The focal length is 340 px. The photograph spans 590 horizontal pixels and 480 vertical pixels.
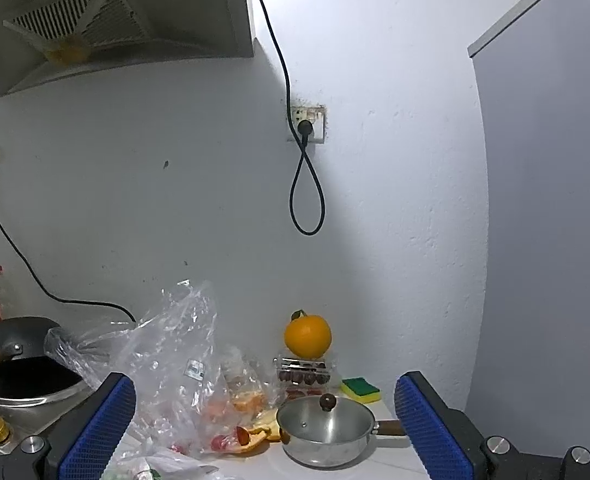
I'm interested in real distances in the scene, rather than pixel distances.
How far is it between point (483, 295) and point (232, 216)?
68.7 centimetres

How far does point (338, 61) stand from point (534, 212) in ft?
1.971

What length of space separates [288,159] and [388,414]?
2.023 ft

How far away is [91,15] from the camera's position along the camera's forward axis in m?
0.520

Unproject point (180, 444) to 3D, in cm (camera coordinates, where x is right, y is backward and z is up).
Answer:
(-17.6, -43.2, -31.6)

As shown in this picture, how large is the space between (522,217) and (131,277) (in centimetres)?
84.7

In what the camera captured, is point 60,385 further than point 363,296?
No

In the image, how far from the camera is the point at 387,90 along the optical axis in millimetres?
799

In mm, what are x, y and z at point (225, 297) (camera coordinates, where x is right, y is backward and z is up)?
(-162, -763, -134)

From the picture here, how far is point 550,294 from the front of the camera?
40.8 centimetres

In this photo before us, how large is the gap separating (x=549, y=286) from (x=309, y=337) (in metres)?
0.455

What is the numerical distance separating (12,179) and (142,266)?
0.535 m

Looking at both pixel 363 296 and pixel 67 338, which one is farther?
pixel 363 296

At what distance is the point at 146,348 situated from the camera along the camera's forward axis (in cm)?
45.9

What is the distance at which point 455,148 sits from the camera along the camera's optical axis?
0.807 metres

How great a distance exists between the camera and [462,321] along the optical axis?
0.799m

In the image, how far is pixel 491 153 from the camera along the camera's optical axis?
1.860 ft

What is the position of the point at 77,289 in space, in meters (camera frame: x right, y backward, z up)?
(-0.565, -0.738, -0.117)

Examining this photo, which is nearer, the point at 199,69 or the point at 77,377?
the point at 77,377

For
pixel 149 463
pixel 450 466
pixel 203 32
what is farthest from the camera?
pixel 203 32

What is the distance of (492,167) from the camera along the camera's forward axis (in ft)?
1.866

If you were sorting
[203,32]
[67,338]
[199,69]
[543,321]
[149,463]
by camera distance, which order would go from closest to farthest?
[149,463], [543,321], [67,338], [203,32], [199,69]

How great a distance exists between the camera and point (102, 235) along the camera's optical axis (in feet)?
2.450
